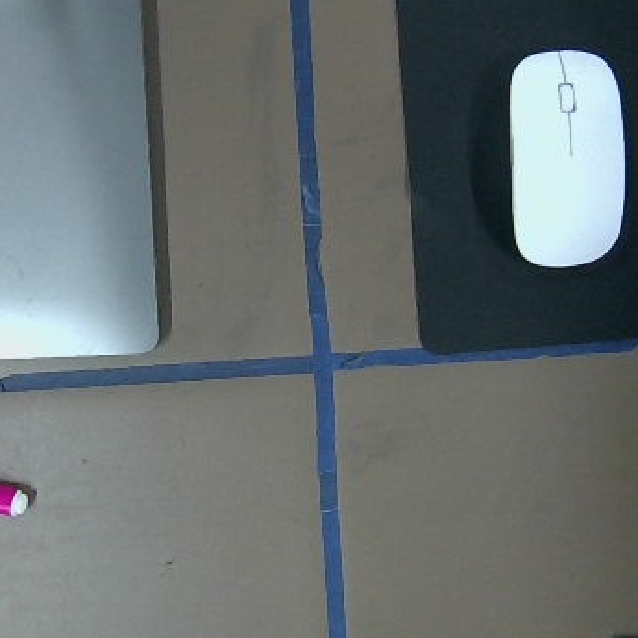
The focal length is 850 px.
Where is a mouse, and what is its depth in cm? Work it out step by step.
Position in the image: (564, 97)
Edges: (564, 50), (571, 266)
Size in the image = √((571 - 564)² + (266 - 50)²) = 216 px
True size ≈ 11.4 cm
Depth = focal length · true size / size in the image = 850 · 11.4 / 216 = 44.9 cm
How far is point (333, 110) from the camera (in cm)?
46.7
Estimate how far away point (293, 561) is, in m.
0.493
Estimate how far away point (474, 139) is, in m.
0.469
